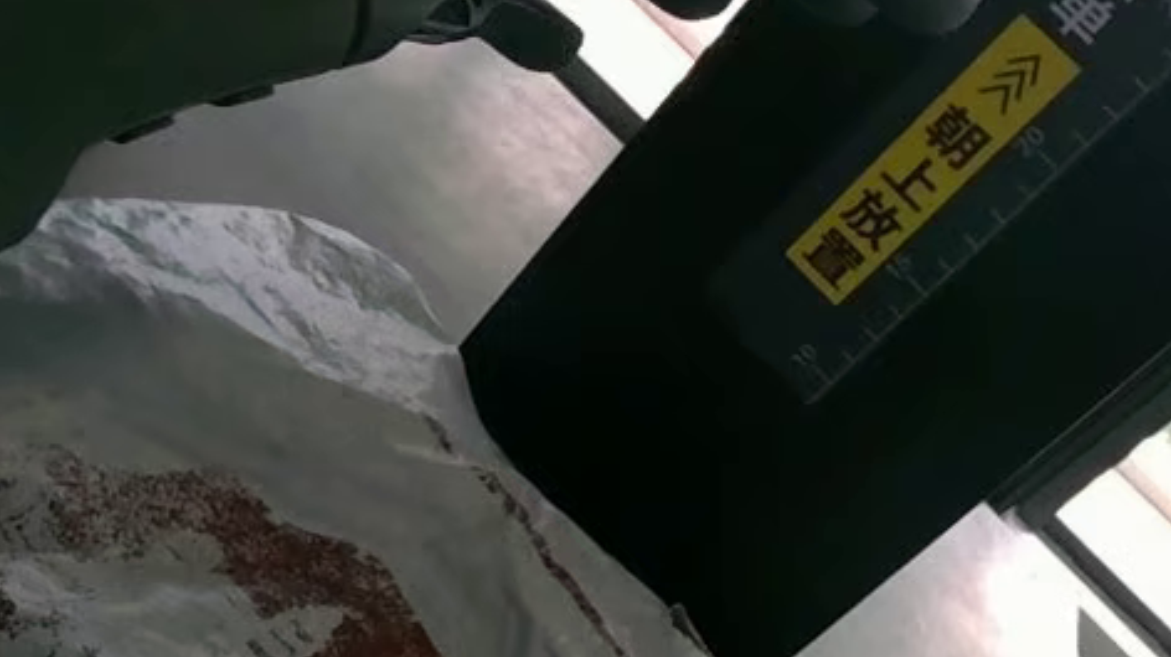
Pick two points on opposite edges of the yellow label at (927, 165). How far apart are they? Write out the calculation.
Physical span ≈ 8.2 cm
Endpoints: (811, 282), (1053, 40)
Apparent span = √((1053 - 811)² + (282 - 40)²) = 342 px
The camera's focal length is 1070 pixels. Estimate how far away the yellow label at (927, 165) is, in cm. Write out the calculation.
Depth = focal length × physical span / apparent span = 1070 × 8.2 / 342 = 25.7 cm
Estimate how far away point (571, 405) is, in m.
0.306
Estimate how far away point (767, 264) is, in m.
0.280
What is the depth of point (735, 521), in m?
0.291
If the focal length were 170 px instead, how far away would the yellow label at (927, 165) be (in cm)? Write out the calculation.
Depth = focal length × physical span / apparent span = 170 × 8.2 / 342 = 4.1 cm
